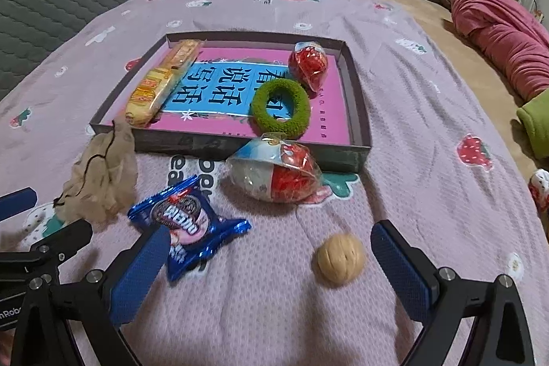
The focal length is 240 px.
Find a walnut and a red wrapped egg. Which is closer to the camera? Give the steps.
Walnut: pixel (340, 258), depth ≈ 14.1 cm
Red wrapped egg: pixel (310, 64), depth ≈ 26.8 cm
Depths: 14.1 < 26.8
Closer to the camera: walnut
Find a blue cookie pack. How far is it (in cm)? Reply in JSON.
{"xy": [187, 221], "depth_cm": 16.1}
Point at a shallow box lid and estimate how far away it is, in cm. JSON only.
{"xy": [358, 98], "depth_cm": 26.3}
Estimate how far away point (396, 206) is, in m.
0.189
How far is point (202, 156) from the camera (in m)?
0.233
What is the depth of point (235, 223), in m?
0.169
